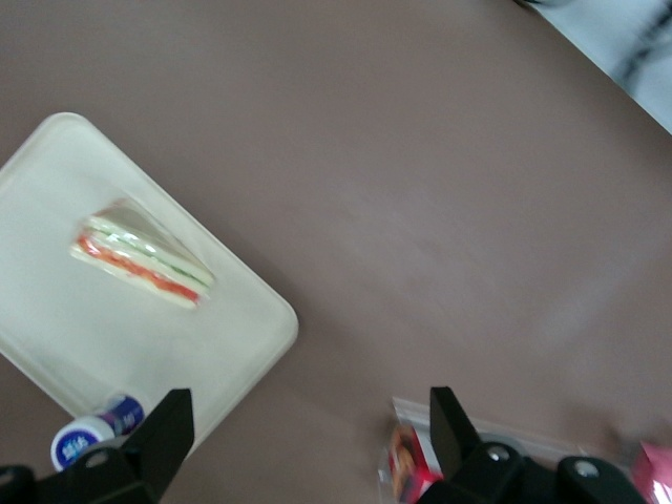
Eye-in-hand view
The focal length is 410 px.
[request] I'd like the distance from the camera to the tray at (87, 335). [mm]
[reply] 474 millimeters
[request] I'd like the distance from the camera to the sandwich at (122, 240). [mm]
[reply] 418 millimeters
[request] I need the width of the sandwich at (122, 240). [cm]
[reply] 7.5 centimeters
